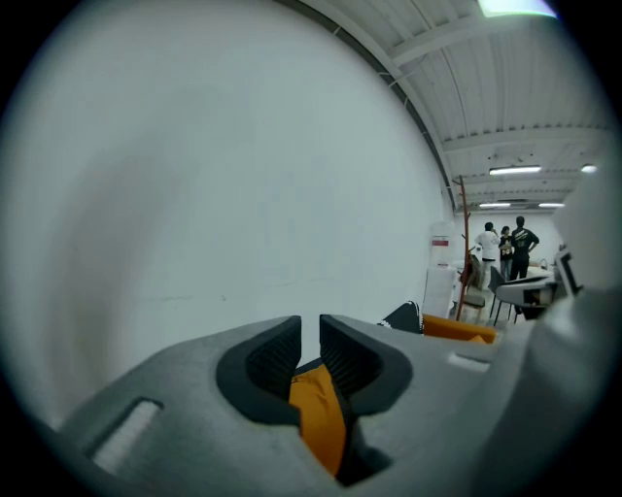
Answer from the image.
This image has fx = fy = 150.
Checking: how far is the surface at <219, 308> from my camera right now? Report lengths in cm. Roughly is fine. It's roughly 28 cm from the lens.
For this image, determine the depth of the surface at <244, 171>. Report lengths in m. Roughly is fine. About 0.31 m.
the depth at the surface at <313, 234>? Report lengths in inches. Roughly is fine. Maybe 17 in.
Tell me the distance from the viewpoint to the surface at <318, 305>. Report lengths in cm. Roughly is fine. Depth: 44 cm.
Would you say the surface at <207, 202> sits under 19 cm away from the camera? no
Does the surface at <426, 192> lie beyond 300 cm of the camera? no
